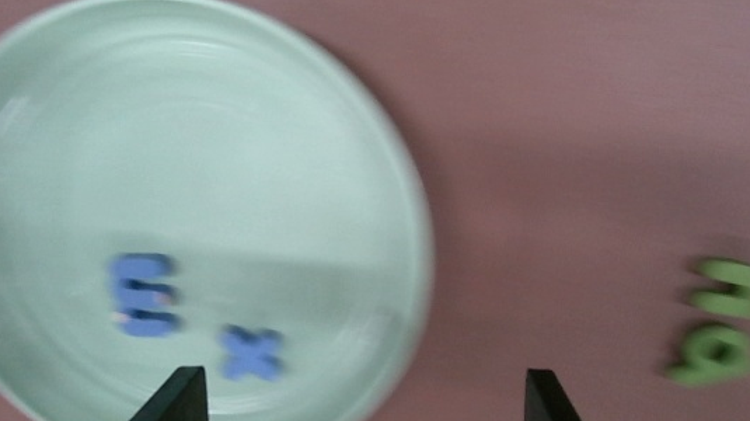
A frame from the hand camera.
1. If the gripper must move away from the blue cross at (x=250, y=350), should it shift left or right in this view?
Right
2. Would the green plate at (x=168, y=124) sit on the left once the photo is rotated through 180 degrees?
No
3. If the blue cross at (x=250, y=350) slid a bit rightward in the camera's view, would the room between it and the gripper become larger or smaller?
Smaller
